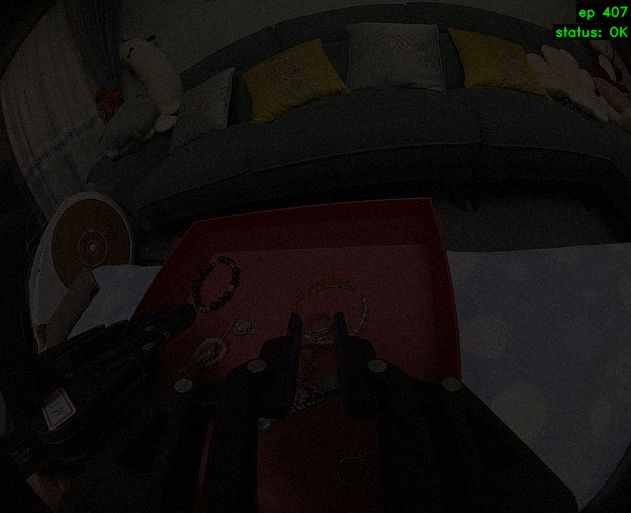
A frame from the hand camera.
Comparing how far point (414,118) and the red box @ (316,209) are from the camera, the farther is point (414,118).
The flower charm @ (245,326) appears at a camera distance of 190 millimeters.
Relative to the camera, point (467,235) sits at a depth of 670 millimeters.
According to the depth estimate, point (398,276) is 186 millimeters from the camera.
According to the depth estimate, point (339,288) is 194 millimeters from the camera.
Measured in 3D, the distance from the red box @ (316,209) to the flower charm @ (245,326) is 114 millimeters.
